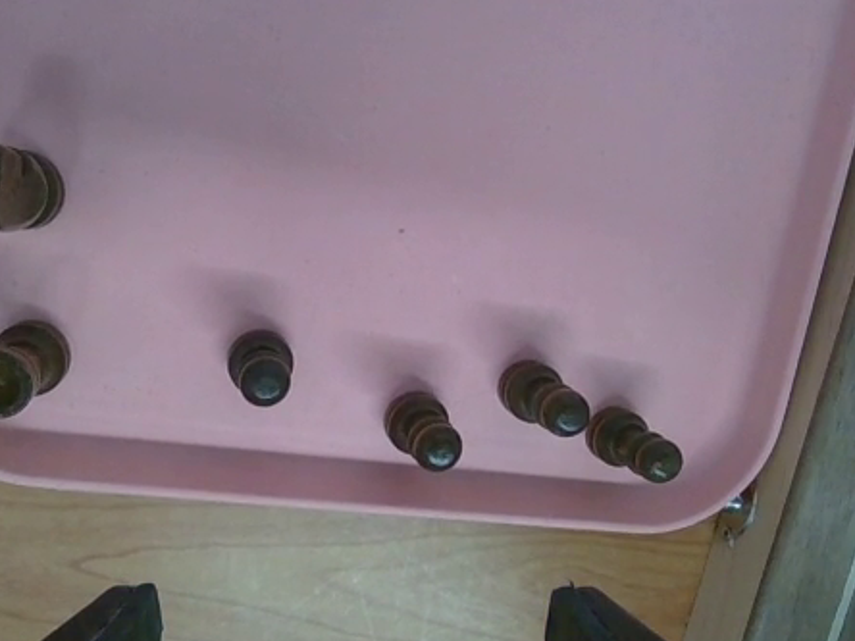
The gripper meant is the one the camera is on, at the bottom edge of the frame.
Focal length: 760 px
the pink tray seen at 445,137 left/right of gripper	Right
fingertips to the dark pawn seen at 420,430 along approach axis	8 cm
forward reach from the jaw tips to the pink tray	12 cm
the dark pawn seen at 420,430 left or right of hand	Right
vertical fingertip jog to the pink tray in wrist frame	Up 4 cm
